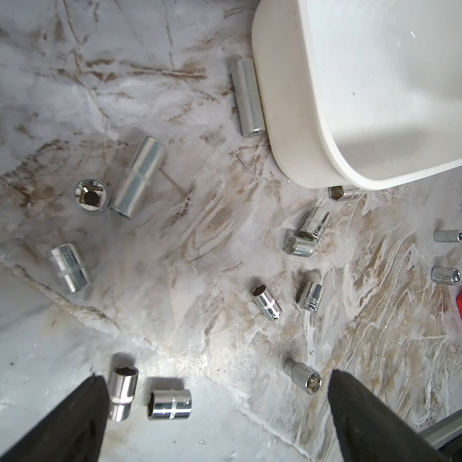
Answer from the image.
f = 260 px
**Question:** Could you estimate how far the short socket at (x=301, y=374) is from the fingertips of the gripper? Tell me briefly.
**Answer:** 5.1 inches from the fingertips.

**Question:** So is the small chrome socket at (x=445, y=275) left of the fingers, or right of them? Tell me briefly.
**Answer:** The small chrome socket at (x=445, y=275)? right.

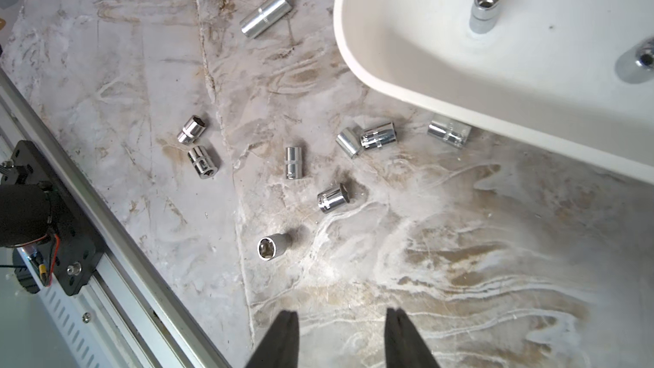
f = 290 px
**Question:** Could you estimate how far the small socket at (x=333, y=197) is from the fingertips of the gripper? Tell me briefly.
**Answer:** 5.0 inches from the fingertips.

**Question:** So is the chrome socket at (x=195, y=125) left of the fingers, or right of them? Tell me briefly.
**Answer:** The chrome socket at (x=195, y=125)? left.

